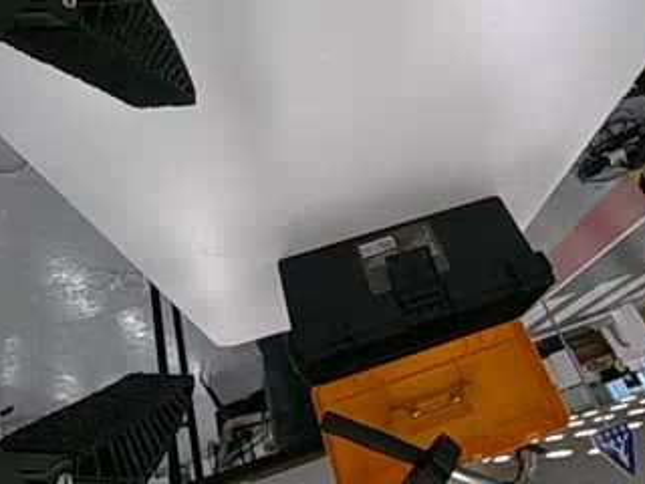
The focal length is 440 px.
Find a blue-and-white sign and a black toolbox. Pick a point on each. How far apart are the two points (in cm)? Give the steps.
Blue-and-white sign: pixel (613, 444), depth ~ 416.9 cm
Black toolbox: pixel (406, 287), depth ~ 55.1 cm
Difference in the image plane ~ 304.8 cm
Depth difference = 416.9 - 55.1 = 361.8 cm
Straight-line distance = sqrt(difference in the image plane**2 + depth difference**2) = sqrt(304.8**2 + 361.8**2) = 473.1 cm
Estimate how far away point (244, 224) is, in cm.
49.5
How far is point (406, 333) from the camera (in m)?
0.703
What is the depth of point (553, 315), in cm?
583.5
